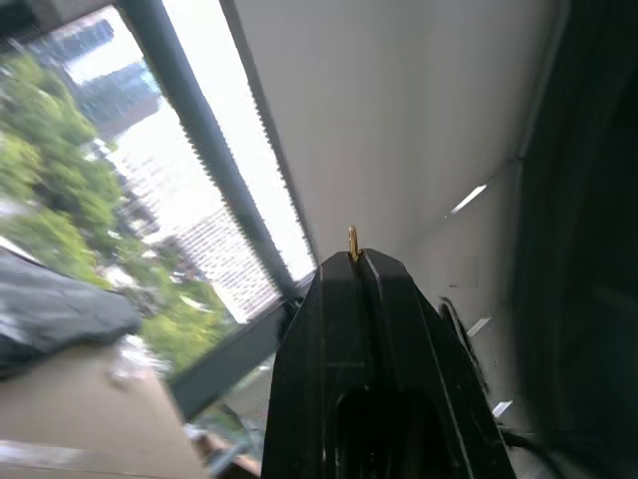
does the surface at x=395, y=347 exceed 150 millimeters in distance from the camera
No

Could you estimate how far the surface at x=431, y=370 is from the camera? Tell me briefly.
I'd say 62 millimeters.

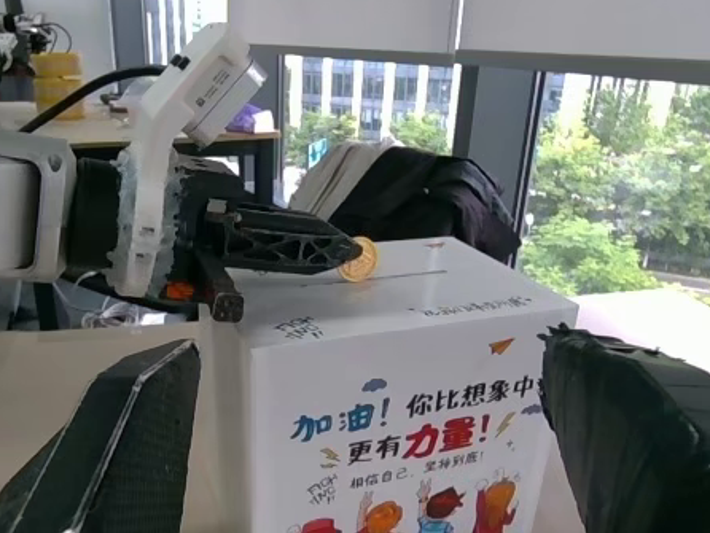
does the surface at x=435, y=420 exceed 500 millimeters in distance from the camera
No

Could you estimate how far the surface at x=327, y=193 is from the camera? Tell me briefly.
I'd say 1167 millimeters.

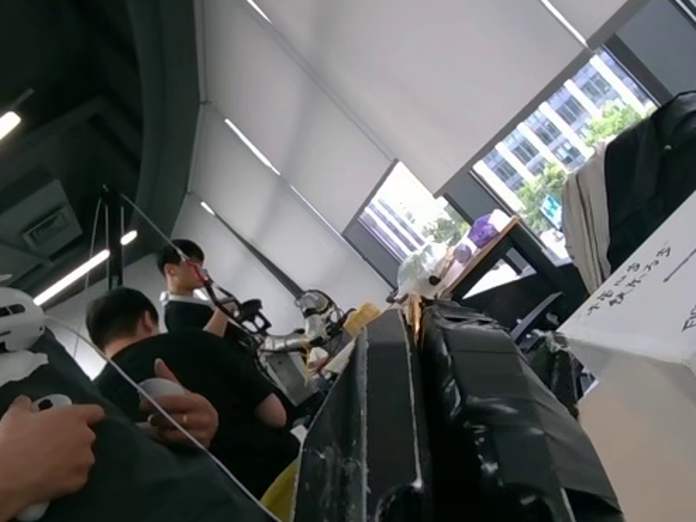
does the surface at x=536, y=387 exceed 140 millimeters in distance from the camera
No

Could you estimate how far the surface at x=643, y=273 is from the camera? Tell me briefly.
I'd say 276 millimeters.

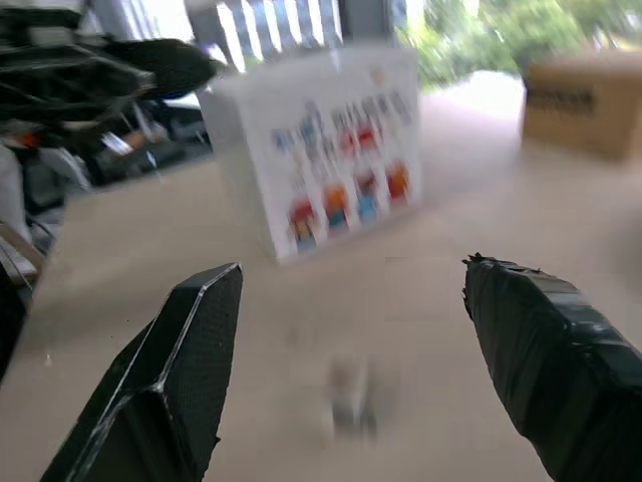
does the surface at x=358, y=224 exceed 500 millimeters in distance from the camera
No

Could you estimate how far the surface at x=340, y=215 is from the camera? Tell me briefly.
I'd say 330 millimeters.

